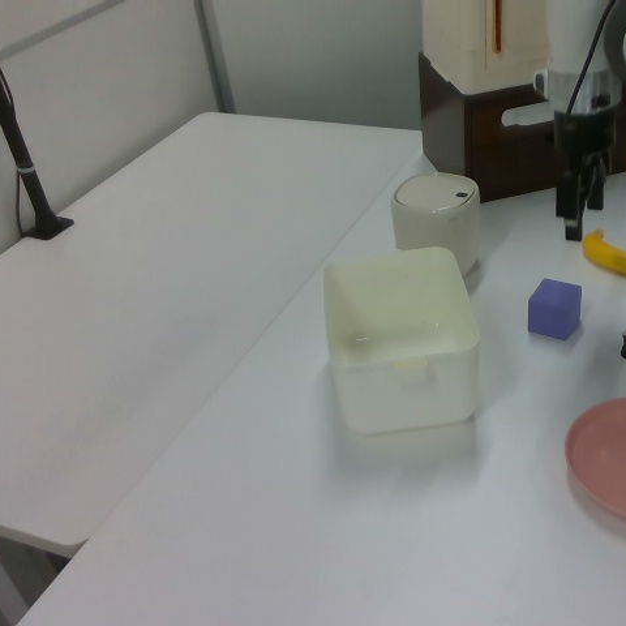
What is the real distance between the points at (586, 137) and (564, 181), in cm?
5.9
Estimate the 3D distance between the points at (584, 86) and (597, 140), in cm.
7.3
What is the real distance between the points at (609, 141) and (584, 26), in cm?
15.0
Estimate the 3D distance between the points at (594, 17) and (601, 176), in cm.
23.2
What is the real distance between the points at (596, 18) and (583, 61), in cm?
4.9
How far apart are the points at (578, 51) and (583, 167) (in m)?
0.144
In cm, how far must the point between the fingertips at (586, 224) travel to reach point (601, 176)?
6.7
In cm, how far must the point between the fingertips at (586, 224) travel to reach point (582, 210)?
6.9
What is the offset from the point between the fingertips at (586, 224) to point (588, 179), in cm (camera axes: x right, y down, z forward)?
-1.2, -5.0, -6.9
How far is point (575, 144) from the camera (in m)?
0.976
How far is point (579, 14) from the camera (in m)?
0.884
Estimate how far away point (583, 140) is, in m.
0.970
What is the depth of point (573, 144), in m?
0.978
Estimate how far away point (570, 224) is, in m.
1.021
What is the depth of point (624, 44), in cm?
80.9
